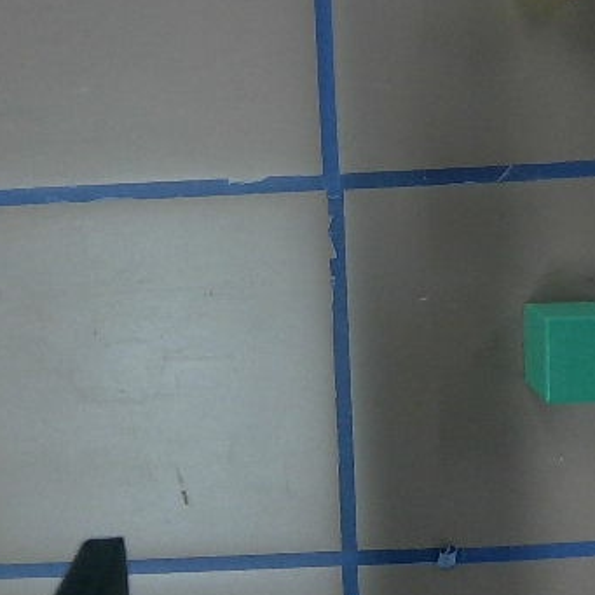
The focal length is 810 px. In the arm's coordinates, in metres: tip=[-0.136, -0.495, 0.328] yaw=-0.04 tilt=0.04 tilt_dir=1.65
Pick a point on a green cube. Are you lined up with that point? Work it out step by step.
Green cube: pixel (576, 341)
Going straight down, the gripper lands at: (332, 316)
Offset right in the picture ~ 0.133 m
Offset up in the picture ~ -0.010 m
Picture right, in the arm's axes = (cos(yaw), sin(yaw)) = (cos(-0.04), sin(-0.04)) = (0.999, -0.040)
Picture up, in the arm's axes = (-sin(yaw), cos(yaw)) = (0.040, 0.999)
Move = offset right * picture right + offset up * picture up = 0.133 * (0.999, -0.040) + (-0.010) * (0.040, 0.999) = (0.132, -0.015) m
Target = tip + move = (-0.136, -0.495) + (0.132, -0.015) = (-0.004, -0.510) m
Length of the move = sqrt(0.132**2 + (-0.015)**2) = 0.133 m
Lined up (within 0.02 m)? 0.133 >= 0.02, so no
